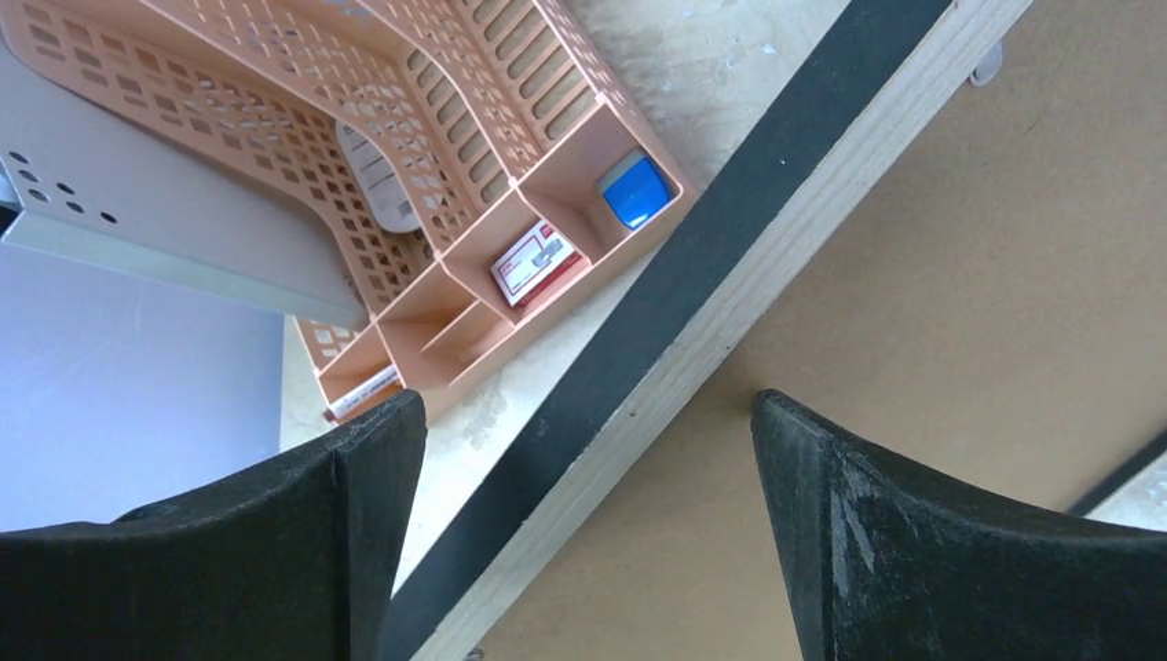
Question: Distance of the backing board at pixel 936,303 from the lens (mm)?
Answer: 156 millimetres

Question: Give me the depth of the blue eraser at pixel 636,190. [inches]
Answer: 16.9 inches

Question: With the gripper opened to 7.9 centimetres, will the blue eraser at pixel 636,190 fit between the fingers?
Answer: yep

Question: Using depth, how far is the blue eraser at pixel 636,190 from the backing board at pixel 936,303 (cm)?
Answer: 29.6 centimetres

